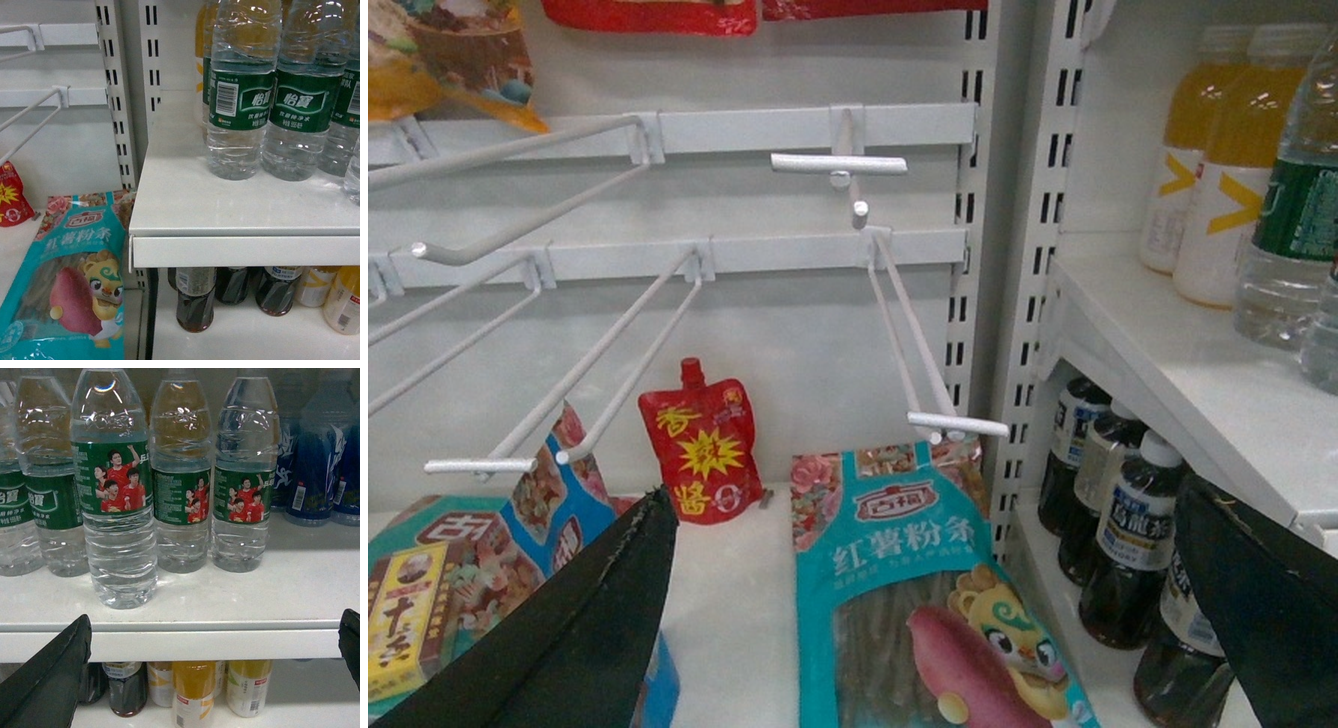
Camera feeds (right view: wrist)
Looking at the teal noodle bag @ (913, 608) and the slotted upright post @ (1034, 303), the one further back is the slotted upright post.
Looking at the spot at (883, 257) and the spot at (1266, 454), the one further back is the spot at (883, 257).
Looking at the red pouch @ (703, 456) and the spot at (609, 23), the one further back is the red pouch @ (703, 456).
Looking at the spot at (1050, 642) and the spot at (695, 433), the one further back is the spot at (695, 433).
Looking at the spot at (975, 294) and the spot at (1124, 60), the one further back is the spot at (975, 294).
